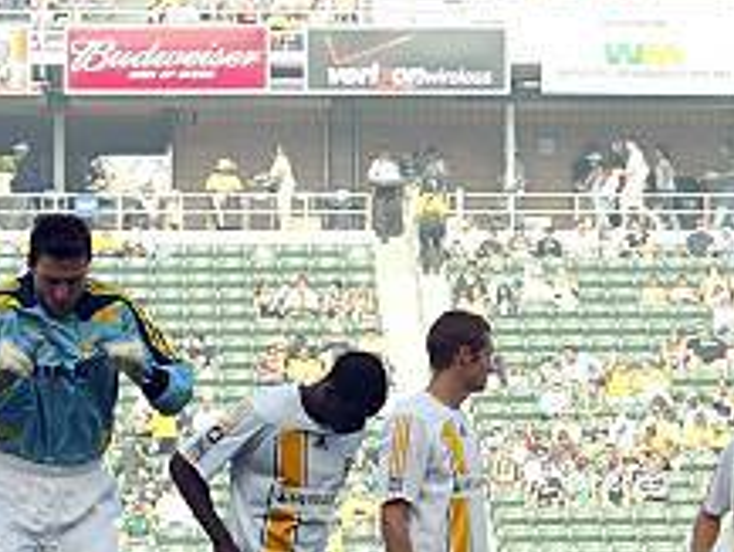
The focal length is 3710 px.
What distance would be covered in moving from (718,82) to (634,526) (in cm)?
1200

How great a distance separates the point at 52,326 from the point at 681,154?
149ft

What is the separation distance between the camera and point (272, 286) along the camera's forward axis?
177ft

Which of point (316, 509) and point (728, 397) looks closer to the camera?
point (316, 509)

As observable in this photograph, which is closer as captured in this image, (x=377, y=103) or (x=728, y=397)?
(x=728, y=397)

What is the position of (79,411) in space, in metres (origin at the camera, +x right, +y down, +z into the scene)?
(-1.17, 0.55, 15.26)

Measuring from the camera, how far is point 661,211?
54.8 m

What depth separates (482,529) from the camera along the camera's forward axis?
15.3 meters

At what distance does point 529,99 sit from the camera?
5898 cm

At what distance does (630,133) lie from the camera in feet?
197

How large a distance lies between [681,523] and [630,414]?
2832 millimetres

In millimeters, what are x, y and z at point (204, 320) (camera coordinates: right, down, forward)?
(-2294, 624, 52785)

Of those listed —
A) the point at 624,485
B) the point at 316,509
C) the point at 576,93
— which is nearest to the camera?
the point at 316,509

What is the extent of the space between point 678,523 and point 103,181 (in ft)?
48.5

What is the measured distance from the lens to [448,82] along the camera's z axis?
57.6m

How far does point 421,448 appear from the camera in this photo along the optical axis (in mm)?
15581

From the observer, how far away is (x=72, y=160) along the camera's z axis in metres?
60.0

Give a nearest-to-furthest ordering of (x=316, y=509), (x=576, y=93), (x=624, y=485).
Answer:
(x=316, y=509) < (x=624, y=485) < (x=576, y=93)

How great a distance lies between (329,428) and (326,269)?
39.4 metres

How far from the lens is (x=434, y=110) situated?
59693 mm

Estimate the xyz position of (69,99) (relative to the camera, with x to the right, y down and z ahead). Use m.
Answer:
(-4.68, -2.77, 58.91)

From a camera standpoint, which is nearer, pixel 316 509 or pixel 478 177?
pixel 316 509

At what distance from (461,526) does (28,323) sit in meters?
2.05
